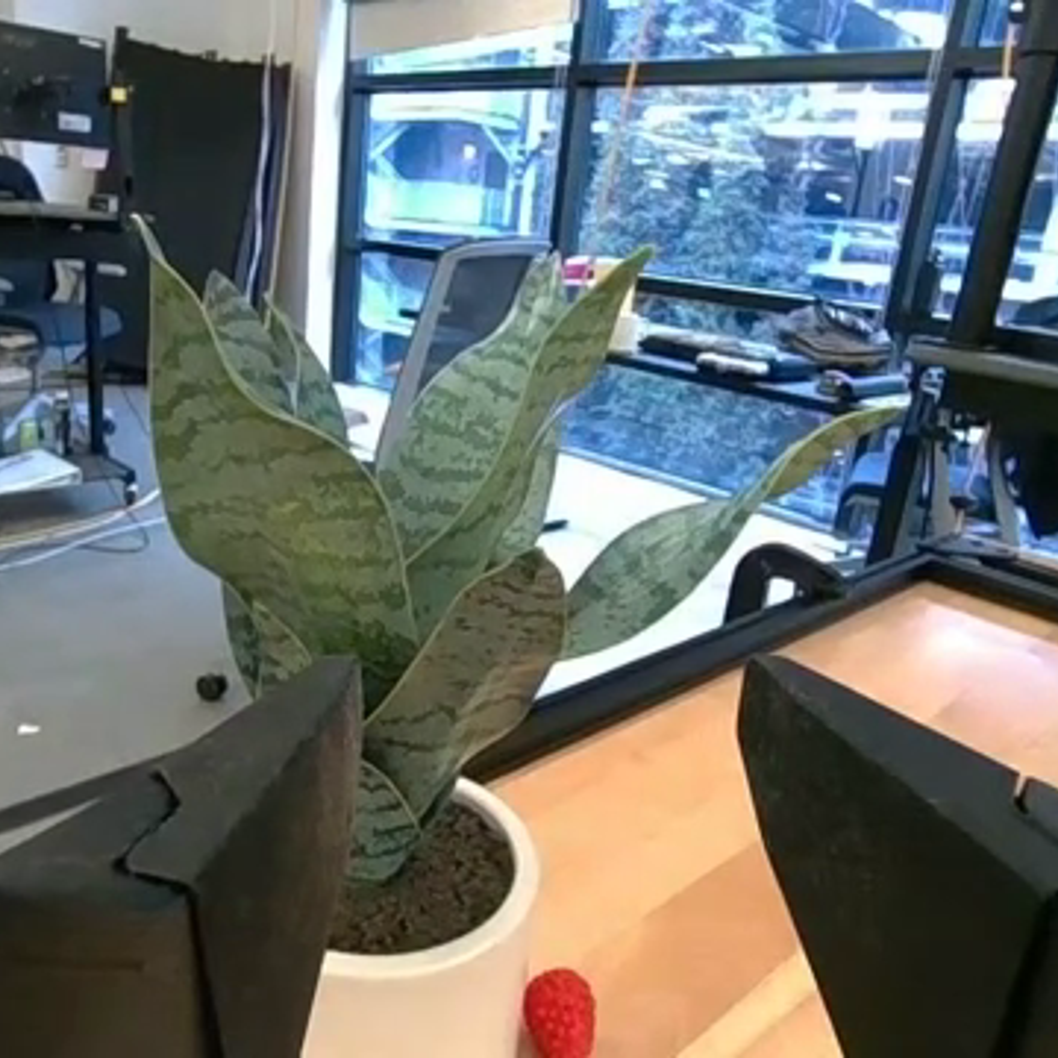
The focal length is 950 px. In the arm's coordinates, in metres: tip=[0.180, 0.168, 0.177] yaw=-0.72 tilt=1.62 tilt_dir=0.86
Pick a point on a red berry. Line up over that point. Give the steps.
Red berry: at (556, 1015)
Where the gripper would land: below the image
Gap right in the image ~ 0.040 m
Gap up in the image ~ 0.147 m
Image right, in the arm's axes = (cos(yaw), sin(yaw)) = (cos(-0.72), sin(-0.72)) = (0.752, -0.659)
Image up, in the arm's axes = (-sin(yaw), cos(yaw)) = (0.659, 0.752)
Move = gap right * image right + gap up * image up = 0.040 * (0.752, -0.659) + 0.147 * (0.659, 0.752) = (0.127, 0.084) m
Goal = tip + move = (0.180, 0.168) + (0.127, 0.084) = (0.307, 0.252) m
Length of the move = sqrt(0.127**2 + 0.084**2) = 0.152 m
Lined up before moving (within 0.02 m)? 0.152 >= 0.02, so no
